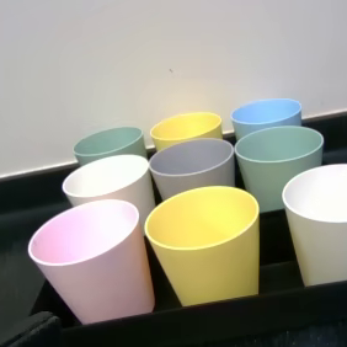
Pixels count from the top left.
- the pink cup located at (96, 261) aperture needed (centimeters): 6.6
